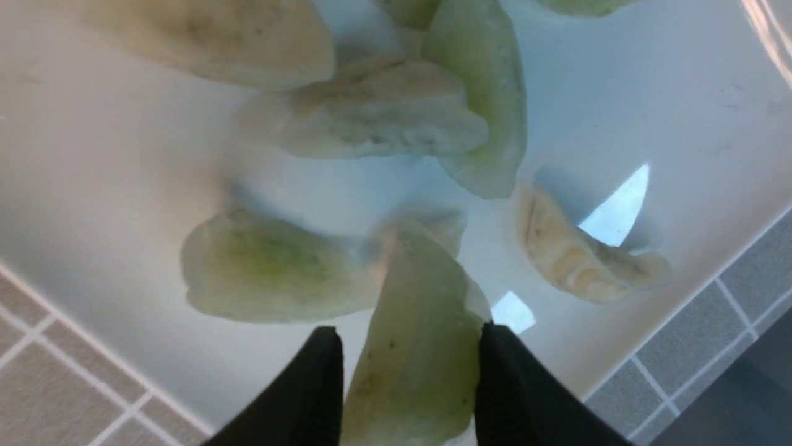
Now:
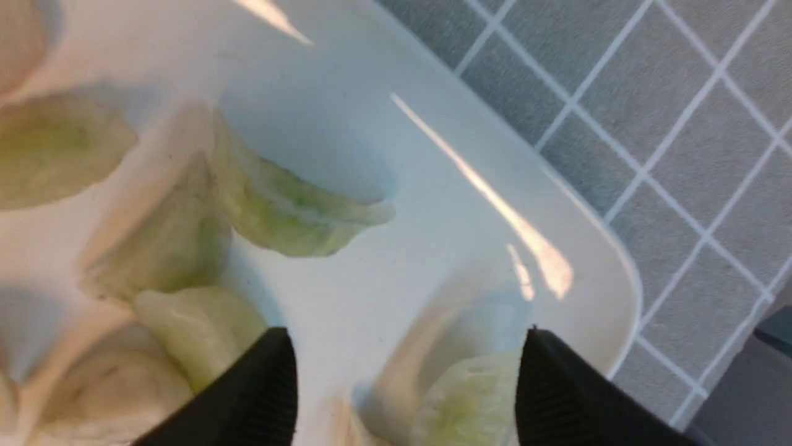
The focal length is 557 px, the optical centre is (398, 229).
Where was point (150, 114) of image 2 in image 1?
out of view
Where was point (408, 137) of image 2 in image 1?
out of view
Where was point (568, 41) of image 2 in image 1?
out of view
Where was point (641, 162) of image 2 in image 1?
out of view
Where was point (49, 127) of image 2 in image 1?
out of view
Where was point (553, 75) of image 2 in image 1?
out of view
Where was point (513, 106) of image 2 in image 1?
out of view
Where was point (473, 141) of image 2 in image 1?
out of view
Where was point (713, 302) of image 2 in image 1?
out of view
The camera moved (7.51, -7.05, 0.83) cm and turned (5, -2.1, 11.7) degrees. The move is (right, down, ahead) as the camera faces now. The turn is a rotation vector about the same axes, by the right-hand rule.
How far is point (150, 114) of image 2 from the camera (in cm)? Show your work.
In image 1: out of view, so can't triangulate
Depth by eye ~ 15.8 cm
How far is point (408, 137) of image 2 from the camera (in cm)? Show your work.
In image 1: out of view, so can't triangulate
Depth by eye ~ 17.8 cm
